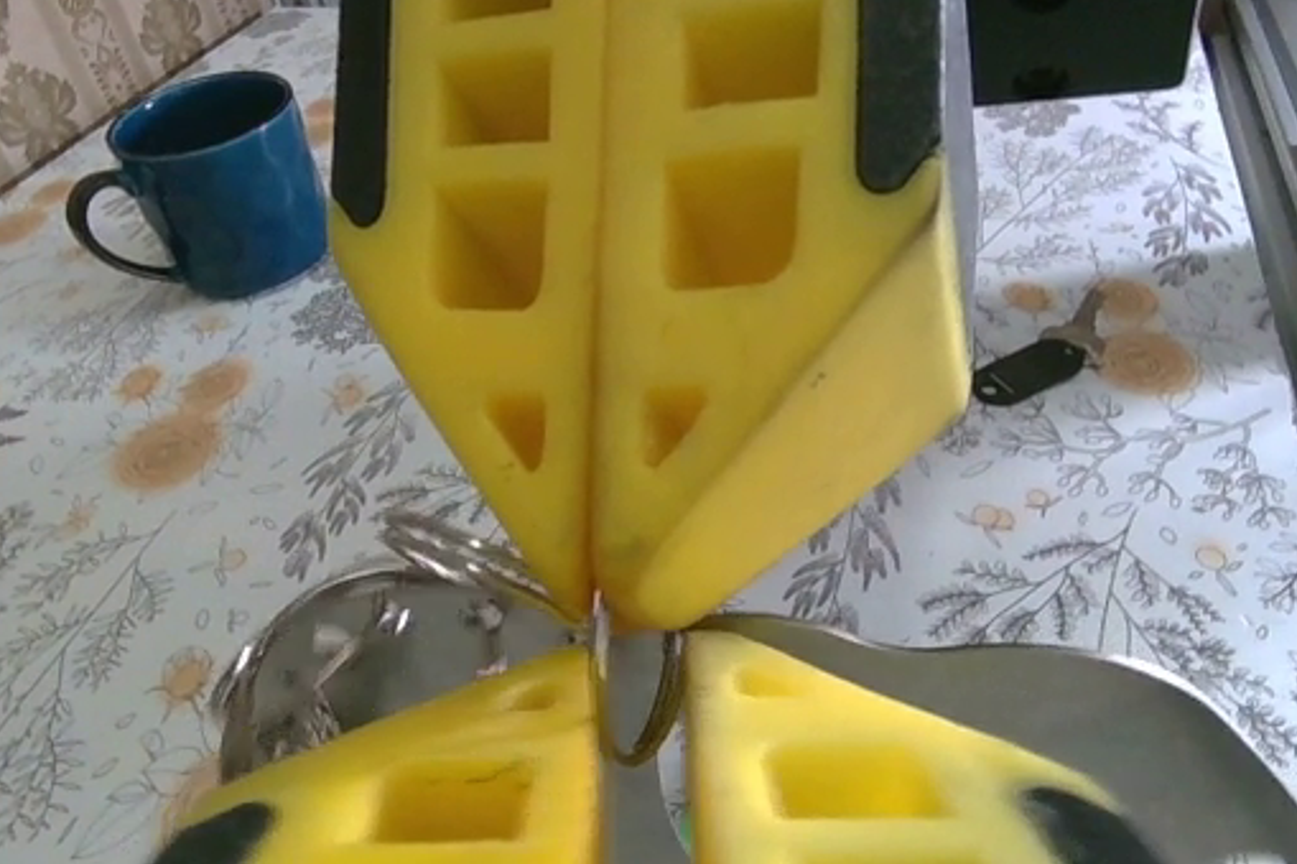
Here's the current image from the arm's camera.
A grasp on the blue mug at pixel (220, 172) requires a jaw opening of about eleven centimetres.
